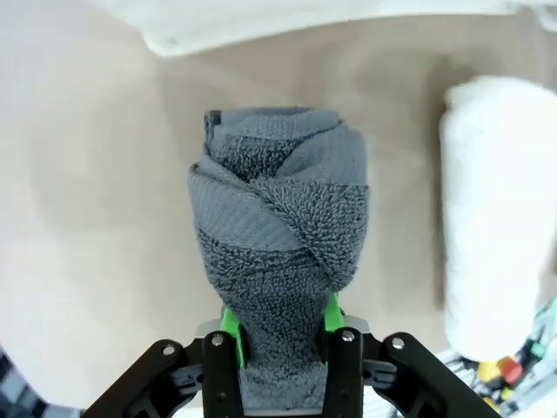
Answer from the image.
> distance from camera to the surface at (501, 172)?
14.9 cm
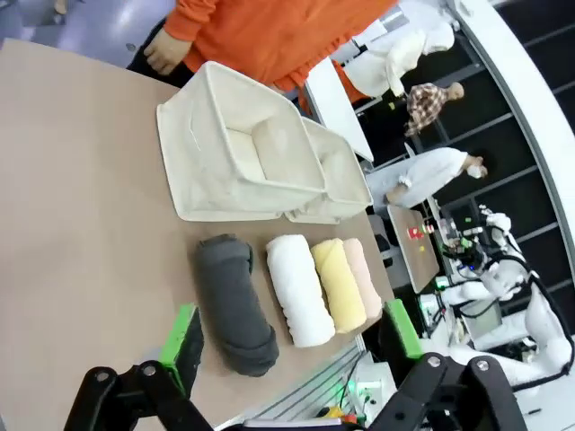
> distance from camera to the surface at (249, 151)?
70.6 cm
